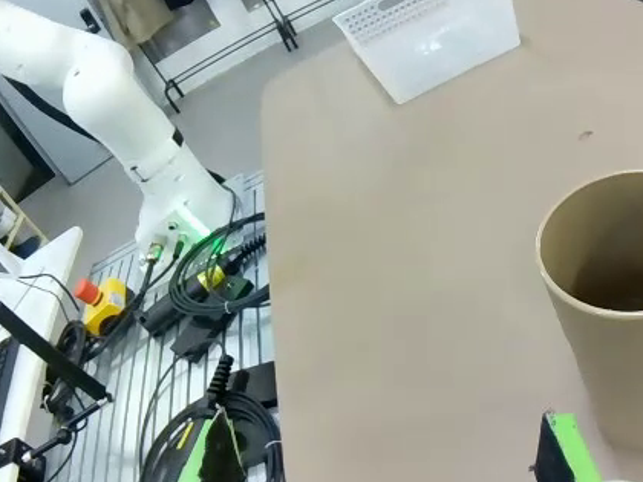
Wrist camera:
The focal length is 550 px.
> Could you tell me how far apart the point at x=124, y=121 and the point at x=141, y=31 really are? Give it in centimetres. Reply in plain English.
From the point at x=124, y=121 to the point at x=141, y=31 it is 307.1 centimeters.
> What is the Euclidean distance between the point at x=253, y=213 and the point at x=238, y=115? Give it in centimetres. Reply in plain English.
The point at x=238, y=115 lies at a distance from the point at x=253, y=213 of about 240.9 centimeters.
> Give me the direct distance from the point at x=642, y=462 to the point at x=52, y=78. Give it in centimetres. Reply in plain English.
The point at x=642, y=462 and the point at x=52, y=78 are 86.6 centimeters apart.
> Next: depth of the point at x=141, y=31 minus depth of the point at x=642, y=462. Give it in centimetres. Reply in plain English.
Subtracting the depth of the point at x=642, y=462 from that of the point at x=141, y=31 gives 317.2 centimeters.
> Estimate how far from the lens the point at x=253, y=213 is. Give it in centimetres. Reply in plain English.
The distance between the lens and the point at x=253, y=213 is 95.8 centimeters.
